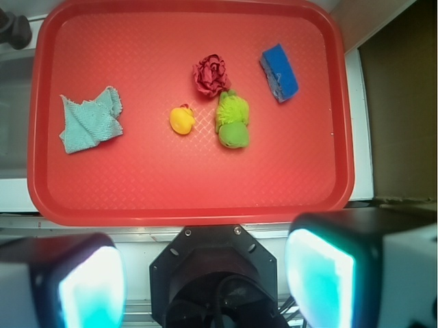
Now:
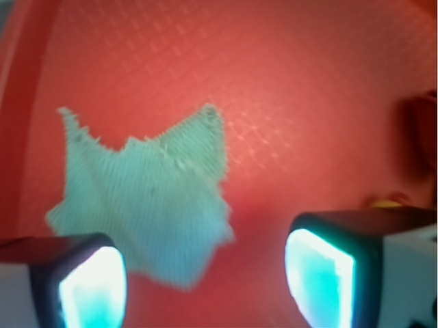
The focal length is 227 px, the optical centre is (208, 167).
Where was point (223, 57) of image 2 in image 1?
[117, 69]
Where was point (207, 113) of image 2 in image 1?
[112, 90]
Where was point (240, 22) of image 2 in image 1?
[122, 55]
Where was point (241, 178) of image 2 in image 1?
[128, 112]
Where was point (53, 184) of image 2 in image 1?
[60, 124]
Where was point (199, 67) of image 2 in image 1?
[108, 75]
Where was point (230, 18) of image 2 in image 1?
[118, 54]
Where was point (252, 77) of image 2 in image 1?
[128, 75]
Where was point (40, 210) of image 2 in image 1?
[56, 134]
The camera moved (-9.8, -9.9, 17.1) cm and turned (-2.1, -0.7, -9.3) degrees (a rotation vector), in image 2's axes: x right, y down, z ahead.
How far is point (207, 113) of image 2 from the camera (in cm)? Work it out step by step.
Match in image 1: (112, 90)
Lens distortion: small
Corrected for the turn = (112, 90) rotated by (2.1, 0.7, 9.3) degrees = (128, 67)
Parallax in x = 128 - 207 = -79 px
Pixels from centre = 128 - 208 = -80 px
Depth = (focal length * move right - pixels from centre * move ahead) / parallax = (227 * (-9.8) - (-80) * 17.1) / (-79) = (-2224.6 - (-1368)) / (-79) = -856.6 / (-79) = 10.8 cm
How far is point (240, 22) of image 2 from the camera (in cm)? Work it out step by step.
Match in image 1: (122, 55)
Lens distortion: too large to triangulate
Estimated depth: about 10.8 cm
